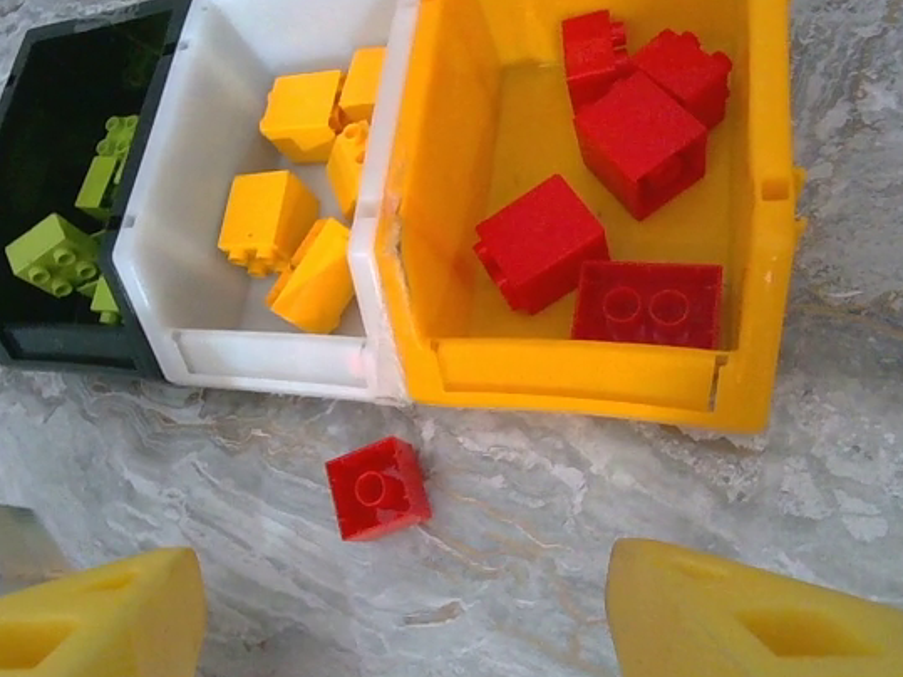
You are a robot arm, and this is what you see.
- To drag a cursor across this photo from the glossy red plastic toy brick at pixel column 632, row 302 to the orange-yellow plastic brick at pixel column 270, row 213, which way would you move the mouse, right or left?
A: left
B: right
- A: left
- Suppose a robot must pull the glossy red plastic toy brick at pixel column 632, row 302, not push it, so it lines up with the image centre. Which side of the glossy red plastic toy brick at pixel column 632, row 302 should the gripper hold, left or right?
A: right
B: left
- B: left
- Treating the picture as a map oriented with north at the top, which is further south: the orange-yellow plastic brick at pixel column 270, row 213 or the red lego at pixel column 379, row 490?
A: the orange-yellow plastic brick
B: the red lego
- B: the red lego
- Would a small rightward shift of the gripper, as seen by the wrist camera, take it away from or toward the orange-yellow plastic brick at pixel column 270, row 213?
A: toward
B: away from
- B: away from
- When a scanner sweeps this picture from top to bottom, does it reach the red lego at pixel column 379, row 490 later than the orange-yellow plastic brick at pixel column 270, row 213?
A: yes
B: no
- A: yes
